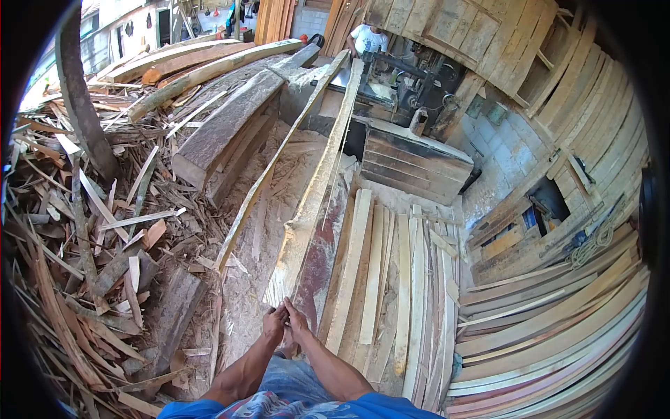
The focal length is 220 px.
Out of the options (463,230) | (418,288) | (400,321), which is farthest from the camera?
(463,230)

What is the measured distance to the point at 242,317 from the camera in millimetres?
1189

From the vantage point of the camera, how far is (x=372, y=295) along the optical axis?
1608 millimetres

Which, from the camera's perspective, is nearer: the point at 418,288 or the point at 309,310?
the point at 309,310

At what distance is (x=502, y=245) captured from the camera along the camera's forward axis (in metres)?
1.472

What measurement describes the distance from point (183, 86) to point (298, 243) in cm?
188.9

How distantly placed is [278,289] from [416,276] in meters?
1.454

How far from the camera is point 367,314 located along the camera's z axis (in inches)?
58.99

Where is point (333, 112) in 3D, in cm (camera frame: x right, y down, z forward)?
(4.0, -106.6, 203.7)

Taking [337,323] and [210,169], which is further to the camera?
[337,323]

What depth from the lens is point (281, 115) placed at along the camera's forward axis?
2056mm

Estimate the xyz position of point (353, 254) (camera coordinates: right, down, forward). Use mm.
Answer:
(194, 304, 1686)

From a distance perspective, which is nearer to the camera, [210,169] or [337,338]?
[210,169]

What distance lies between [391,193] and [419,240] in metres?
0.661

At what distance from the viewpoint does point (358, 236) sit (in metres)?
1.782

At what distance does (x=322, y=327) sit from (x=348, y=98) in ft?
5.396

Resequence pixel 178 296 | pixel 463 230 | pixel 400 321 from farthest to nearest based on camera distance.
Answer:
1. pixel 463 230
2. pixel 400 321
3. pixel 178 296

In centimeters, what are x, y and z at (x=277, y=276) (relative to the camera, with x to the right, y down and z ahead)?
(-16.6, 19.2, 64.5)

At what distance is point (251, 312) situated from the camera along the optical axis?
1226 millimetres

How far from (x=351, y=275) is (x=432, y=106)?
1.689 metres

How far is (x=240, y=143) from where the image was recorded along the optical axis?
1602 mm

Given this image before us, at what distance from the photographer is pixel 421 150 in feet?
5.977

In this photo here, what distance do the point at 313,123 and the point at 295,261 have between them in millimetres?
1815
